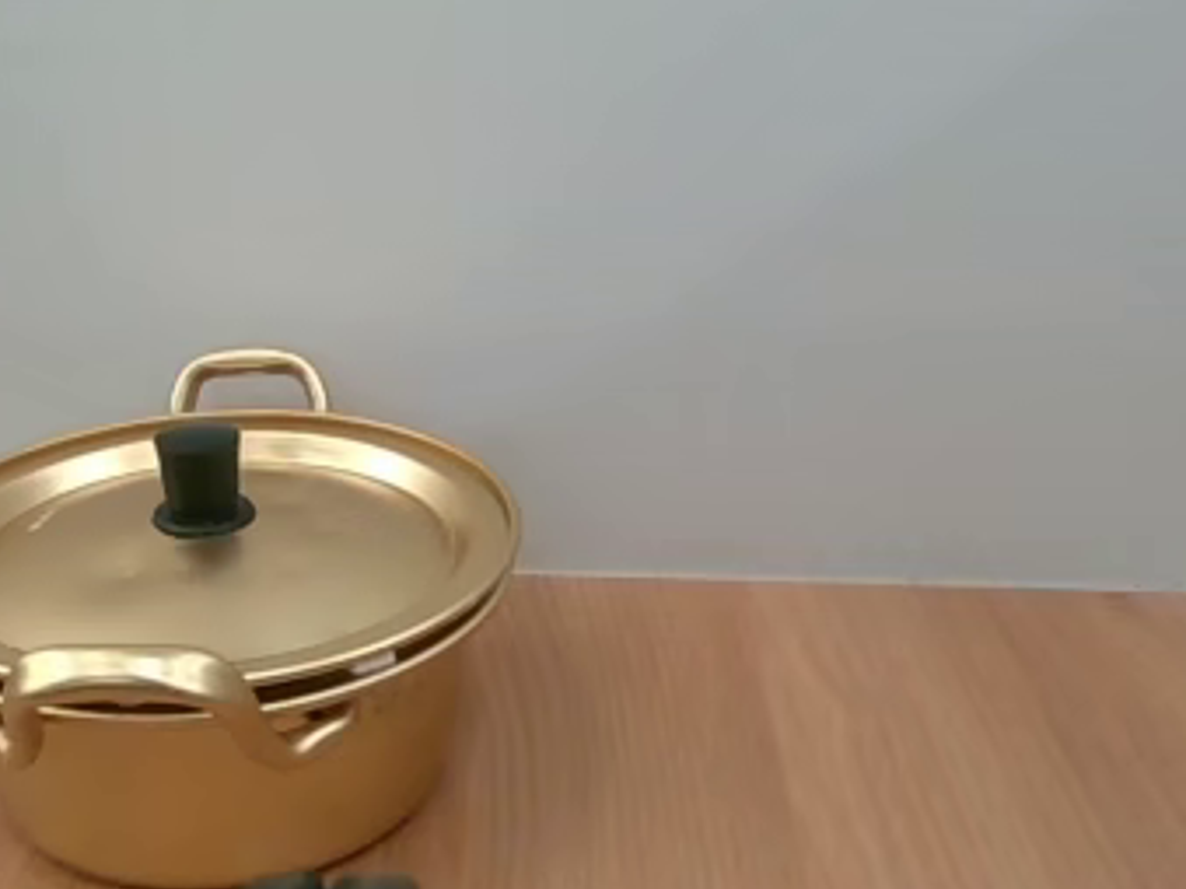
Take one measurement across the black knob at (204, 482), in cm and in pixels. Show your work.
Real span ≈ 3.0 cm
Edge pixels: (204, 425), (204, 537)
Apparent span = 537 - 425 = 112 px
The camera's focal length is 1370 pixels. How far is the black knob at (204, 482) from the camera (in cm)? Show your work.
Depth = focal length × real span / apparent span = 1370 × 3.0 / 112 = 36.7 cm
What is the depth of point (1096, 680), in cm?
44.0
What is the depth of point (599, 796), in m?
0.388
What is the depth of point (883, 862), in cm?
36.1
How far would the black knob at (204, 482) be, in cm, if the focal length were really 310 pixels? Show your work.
Depth = focal length × real span / apparent span = 310 × 3.0 / 112 = 8.3 cm
